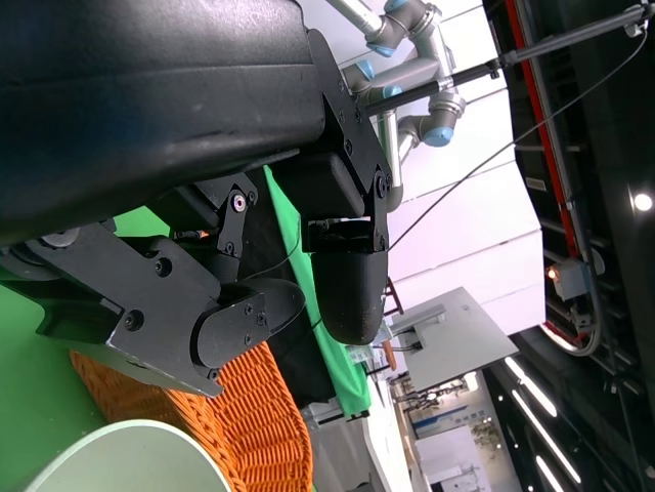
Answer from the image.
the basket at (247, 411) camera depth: 47 cm
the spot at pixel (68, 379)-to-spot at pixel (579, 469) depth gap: 459 cm
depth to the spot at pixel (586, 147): 342 cm
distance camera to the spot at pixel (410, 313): 168 cm
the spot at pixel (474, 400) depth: 470 cm
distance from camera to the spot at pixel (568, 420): 481 cm
